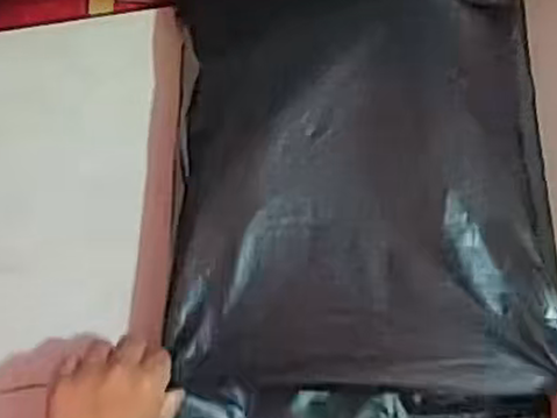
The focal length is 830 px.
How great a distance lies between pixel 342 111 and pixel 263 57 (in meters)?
0.075

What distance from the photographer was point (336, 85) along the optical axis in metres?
0.617

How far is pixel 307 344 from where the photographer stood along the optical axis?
593 mm

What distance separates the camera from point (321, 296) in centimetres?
59.5

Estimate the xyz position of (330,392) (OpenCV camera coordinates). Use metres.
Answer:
(0.037, 0.130, 0.595)

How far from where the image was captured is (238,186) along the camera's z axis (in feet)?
1.945

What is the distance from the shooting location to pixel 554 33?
0.775 metres

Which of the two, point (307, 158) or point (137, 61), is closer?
point (307, 158)

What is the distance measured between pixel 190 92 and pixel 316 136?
10.4cm

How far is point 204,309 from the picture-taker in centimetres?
57.8

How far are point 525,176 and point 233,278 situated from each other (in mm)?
224

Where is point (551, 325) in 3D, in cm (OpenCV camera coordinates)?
(19.0, 8.1, 58.5)

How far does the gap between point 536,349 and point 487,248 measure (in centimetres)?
7.6

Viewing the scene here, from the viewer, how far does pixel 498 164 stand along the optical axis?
602 millimetres

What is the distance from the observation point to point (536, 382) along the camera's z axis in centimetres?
57.4

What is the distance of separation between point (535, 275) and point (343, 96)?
0.187 m

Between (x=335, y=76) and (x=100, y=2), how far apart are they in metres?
0.613

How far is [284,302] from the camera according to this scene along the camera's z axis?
0.592m

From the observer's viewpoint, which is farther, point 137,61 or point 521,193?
point 137,61

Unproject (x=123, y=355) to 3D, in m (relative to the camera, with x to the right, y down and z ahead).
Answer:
(-0.099, 0.094, 0.534)

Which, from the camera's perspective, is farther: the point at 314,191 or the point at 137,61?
the point at 137,61
